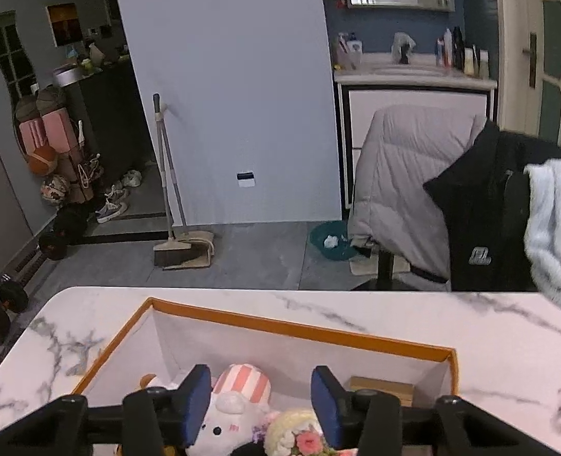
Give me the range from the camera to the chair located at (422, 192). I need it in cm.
The camera is 71.4 centimetres from the chair located at (422, 192).
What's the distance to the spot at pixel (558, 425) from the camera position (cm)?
I'd say 28.2 centimetres.
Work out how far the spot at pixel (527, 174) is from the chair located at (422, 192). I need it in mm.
222 millimetres or so.
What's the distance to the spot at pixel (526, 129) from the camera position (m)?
It's 1.394 metres away.
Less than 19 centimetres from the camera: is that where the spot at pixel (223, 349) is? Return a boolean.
False
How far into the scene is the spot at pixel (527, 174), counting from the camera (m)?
Somewhere near 0.538 metres.
